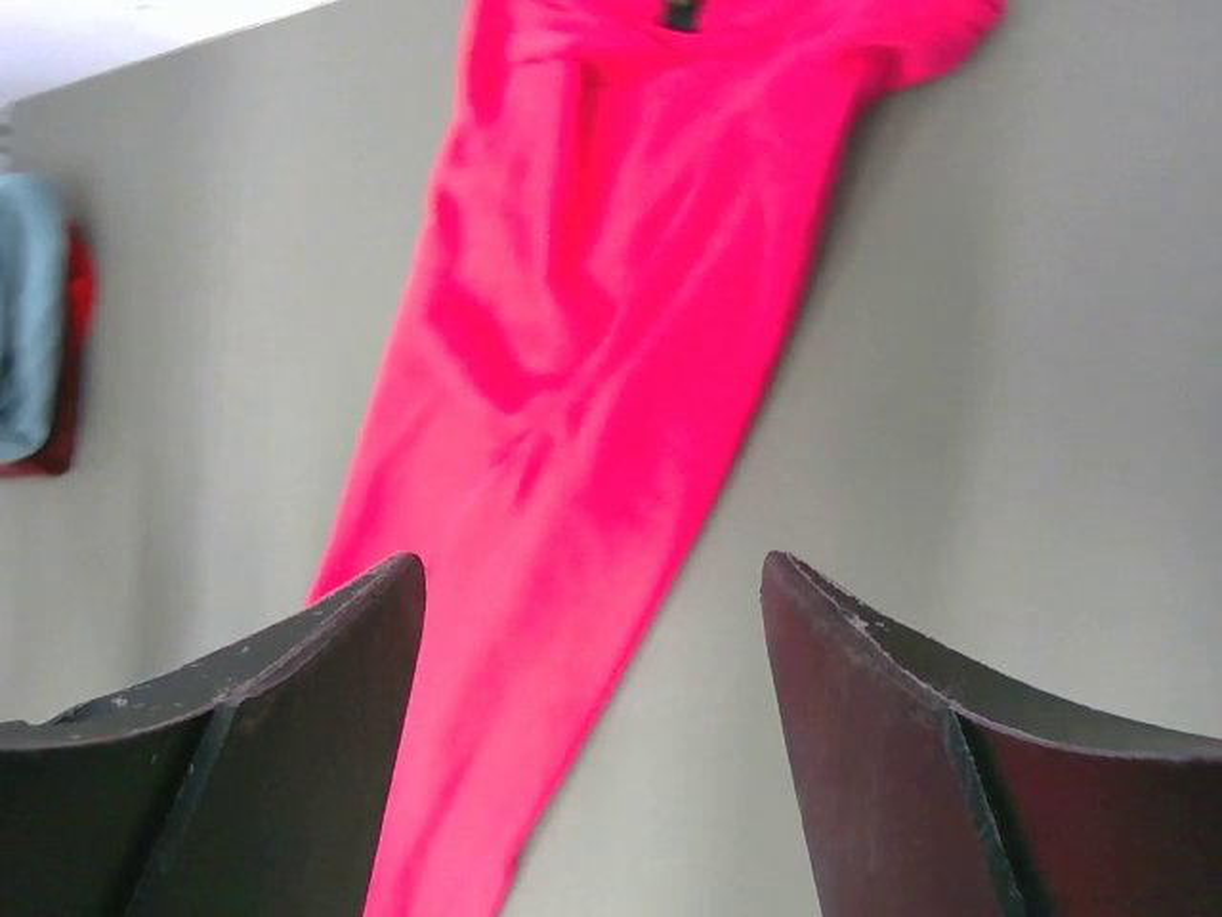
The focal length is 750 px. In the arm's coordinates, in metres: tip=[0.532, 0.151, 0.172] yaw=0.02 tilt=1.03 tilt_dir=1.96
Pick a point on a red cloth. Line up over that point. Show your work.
Red cloth: at (634, 176)
Spot straight below the gripper: (804, 540)
Offset right in the image ≈ -0.064 m
Offset up in the image ≈ 0.146 m
Image right, in the arm's axes = (cos(yaw), sin(yaw)) = (cos(0.02), sin(0.02)) = (1.000, 0.020)
Image up, in the arm's axes = (-sin(yaw), cos(yaw)) = (-0.020, 1.000)
Move = offset right × image right + offset up × image up = -0.064 × (1.000, 0.020) + 0.146 × (-0.020, 1.000) = (-0.067, 0.145) m
New position = tip + move = (0.532, 0.151) + (-0.067, 0.145) = (0.465, 0.296) m
Distance to move = √((-0.067)² + 0.145²) = 0.160 m
Lined up before the move (within 0.02 m)? 0.160 ≥ 0.02, so no
